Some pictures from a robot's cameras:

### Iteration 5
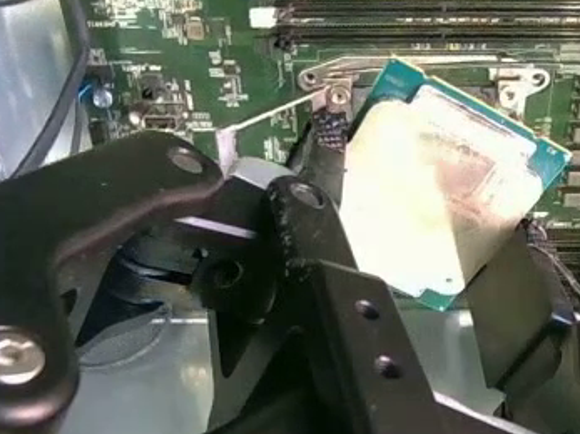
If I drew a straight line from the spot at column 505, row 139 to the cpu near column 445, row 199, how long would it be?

0.7 inches

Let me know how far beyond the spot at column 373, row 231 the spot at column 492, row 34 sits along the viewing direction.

4.3 inches

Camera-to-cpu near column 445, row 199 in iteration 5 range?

5.6 inches


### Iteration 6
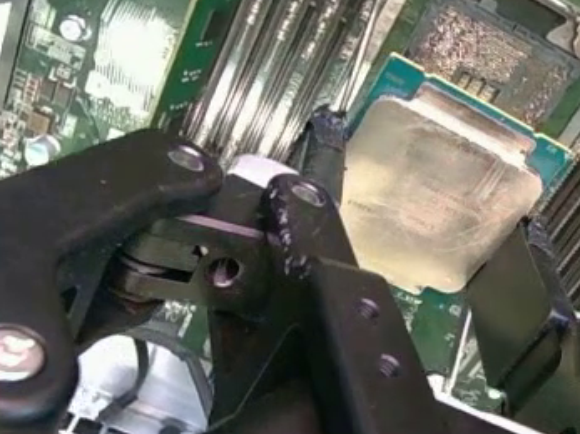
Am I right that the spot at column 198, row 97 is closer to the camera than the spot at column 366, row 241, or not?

nope

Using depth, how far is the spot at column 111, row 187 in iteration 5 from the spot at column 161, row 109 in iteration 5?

8.1 inches

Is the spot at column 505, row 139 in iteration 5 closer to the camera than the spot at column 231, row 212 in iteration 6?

nope

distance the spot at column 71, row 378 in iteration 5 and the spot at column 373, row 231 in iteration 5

3.6 inches

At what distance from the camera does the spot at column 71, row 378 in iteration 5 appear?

2.6 inches

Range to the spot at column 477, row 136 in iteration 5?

5.3 inches

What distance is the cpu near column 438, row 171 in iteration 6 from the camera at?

5.5 inches

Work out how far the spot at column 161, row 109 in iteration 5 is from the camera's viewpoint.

11.5 inches

